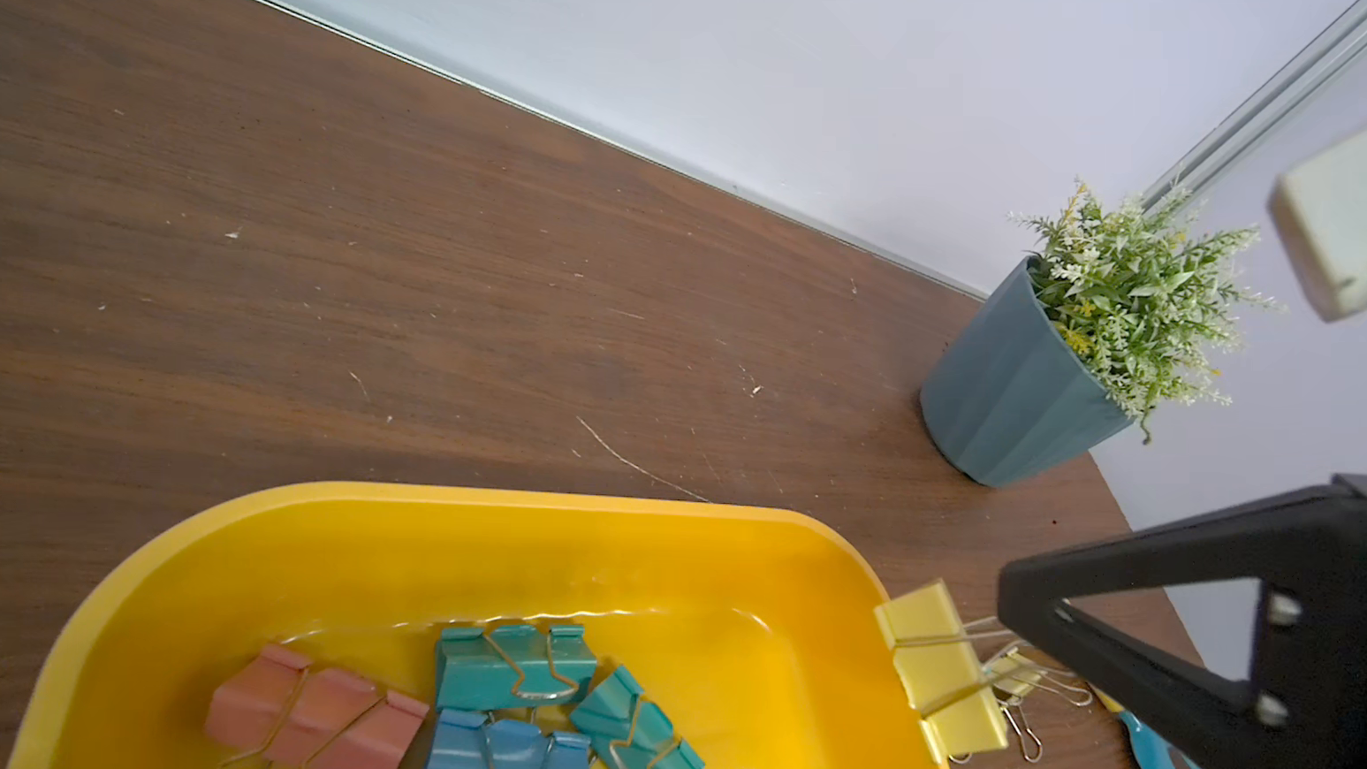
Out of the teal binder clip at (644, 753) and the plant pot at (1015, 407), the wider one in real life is the plant pot.
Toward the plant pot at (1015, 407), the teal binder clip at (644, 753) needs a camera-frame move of 8.5 inches to the right, 5.4 inches up and 7.4 inches forward.
